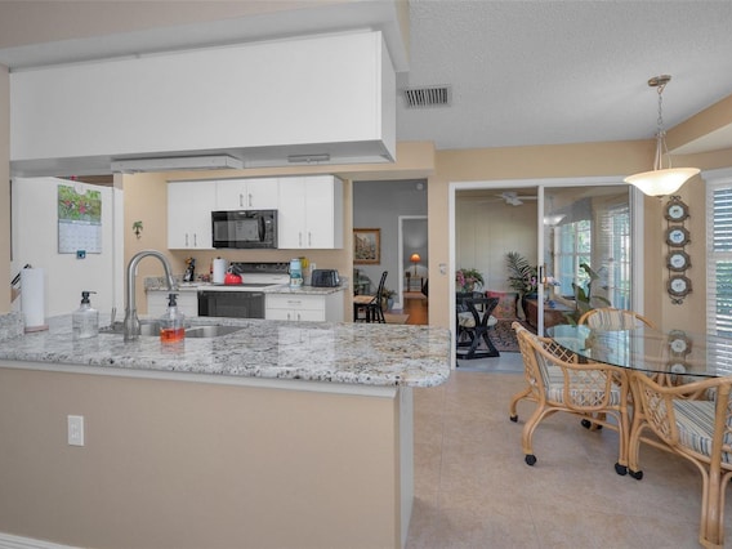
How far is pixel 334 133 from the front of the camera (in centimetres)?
165

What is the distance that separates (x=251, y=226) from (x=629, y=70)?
346cm

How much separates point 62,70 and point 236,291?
260 centimetres

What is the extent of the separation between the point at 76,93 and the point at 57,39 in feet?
0.69

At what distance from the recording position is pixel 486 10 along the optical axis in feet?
6.62

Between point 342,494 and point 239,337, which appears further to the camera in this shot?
point 239,337

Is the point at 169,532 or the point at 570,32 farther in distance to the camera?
the point at 570,32

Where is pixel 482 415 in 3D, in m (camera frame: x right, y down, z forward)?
(0.90, 1.09, 3.22)

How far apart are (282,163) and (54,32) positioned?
1024mm

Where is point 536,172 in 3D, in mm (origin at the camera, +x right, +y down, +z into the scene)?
(1795, -1075, 4356)

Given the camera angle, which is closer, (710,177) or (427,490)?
(427,490)

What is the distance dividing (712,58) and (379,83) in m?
2.21

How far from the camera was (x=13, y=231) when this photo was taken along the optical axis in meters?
2.49

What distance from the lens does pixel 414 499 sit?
213 centimetres

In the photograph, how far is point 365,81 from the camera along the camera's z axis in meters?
1.62

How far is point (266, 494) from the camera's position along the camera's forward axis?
4.88ft

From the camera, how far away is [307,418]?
4.68 feet

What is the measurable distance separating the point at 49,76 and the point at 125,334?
1.21 meters

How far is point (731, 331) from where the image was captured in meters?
3.62

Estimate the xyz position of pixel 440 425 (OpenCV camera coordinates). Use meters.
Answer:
(0.54, 1.10, 3.03)

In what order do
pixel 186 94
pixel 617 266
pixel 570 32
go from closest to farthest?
pixel 186 94, pixel 570 32, pixel 617 266

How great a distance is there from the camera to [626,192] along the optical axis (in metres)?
4.26

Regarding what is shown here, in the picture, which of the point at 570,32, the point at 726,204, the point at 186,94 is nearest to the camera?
the point at 186,94
